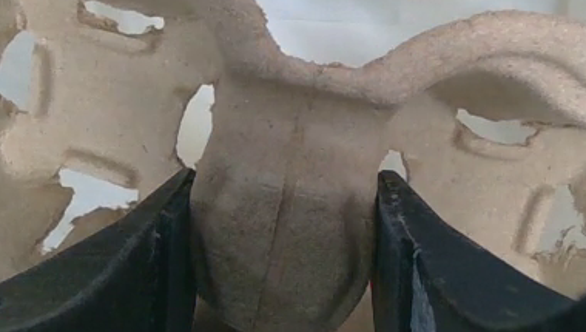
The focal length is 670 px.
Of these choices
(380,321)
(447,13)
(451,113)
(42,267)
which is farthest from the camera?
(447,13)

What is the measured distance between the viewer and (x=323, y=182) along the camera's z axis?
4.71 inches

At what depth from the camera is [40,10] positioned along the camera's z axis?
159mm

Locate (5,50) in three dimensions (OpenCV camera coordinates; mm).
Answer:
(-73, -30, 171)

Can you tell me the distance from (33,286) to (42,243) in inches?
3.58

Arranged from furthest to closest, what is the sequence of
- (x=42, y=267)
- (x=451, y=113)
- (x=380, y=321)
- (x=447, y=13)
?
(x=447, y=13)
(x=451, y=113)
(x=380, y=321)
(x=42, y=267)

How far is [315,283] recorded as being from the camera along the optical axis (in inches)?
4.91

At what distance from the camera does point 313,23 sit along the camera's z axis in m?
0.371

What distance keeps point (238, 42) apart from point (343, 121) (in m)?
0.024

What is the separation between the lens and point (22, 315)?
0.072 meters

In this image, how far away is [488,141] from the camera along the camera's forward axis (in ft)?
0.516

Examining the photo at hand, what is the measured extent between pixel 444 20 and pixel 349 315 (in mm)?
258

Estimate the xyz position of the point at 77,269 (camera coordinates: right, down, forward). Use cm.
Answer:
(-2.8, 1.3, 9.1)

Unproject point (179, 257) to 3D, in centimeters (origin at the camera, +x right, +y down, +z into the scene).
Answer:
(-2.0, 1.6, 12.2)

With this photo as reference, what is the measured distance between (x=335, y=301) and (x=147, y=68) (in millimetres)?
72

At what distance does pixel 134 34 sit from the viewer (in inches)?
6.32

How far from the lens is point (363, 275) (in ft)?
0.418

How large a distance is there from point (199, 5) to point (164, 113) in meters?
0.056

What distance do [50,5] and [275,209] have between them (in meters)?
0.081

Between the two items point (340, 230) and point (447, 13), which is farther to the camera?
point (447, 13)

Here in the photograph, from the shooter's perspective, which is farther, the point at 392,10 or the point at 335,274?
the point at 392,10

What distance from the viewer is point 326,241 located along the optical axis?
0.122 m
